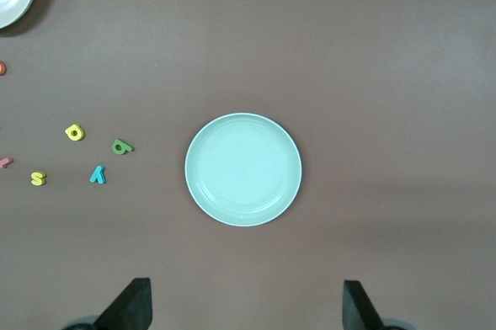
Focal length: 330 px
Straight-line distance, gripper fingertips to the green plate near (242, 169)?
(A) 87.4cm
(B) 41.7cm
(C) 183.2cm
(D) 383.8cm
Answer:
(B) 41.7cm
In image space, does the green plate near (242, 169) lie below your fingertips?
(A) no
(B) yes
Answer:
(A) no
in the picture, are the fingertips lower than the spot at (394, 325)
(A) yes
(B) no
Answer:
(B) no
